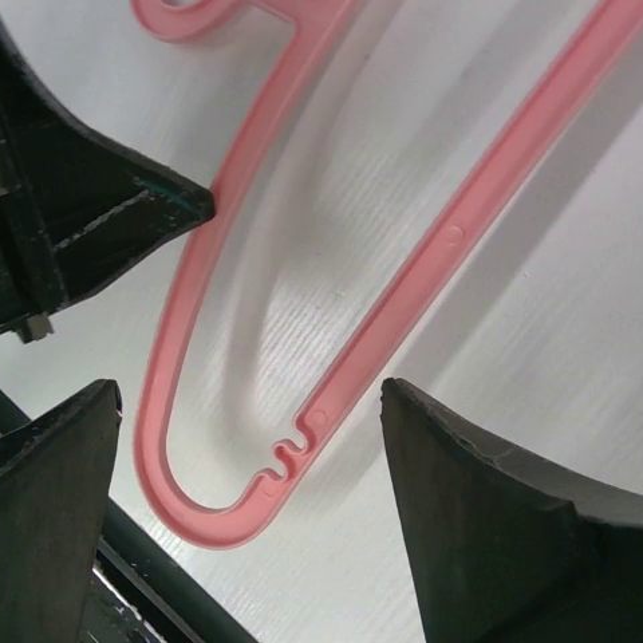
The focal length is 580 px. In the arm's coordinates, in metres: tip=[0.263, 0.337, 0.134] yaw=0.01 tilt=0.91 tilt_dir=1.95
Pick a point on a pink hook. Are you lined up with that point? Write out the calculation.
Pink hook: at (216, 528)
Where the gripper would land, going straight down: (362, 346)
Error right in the picture ≈ -0.072 m
Error up in the picture ≈ -0.094 m
Picture right, in the arm's axes = (cos(yaw), sin(yaw)) = (cos(0.01), sin(0.01)) = (1.000, 0.010)
Picture up, in the arm's axes = (-sin(yaw), cos(yaw)) = (-0.010, 1.000)
Move = error right · picture right + error up · picture up = -0.072 · (1.000, 0.010) + (-0.094) · (-0.010, 1.000) = (-0.071, -0.095) m
Target = tip + move = (0.263, 0.337) + (-0.071, -0.095) = (0.192, 0.242) m
Length of the move = √((-0.071)² + (-0.095)²) = 0.119 m
Lined up (within 0.02 m)? 0.119 ≥ 0.02, so no
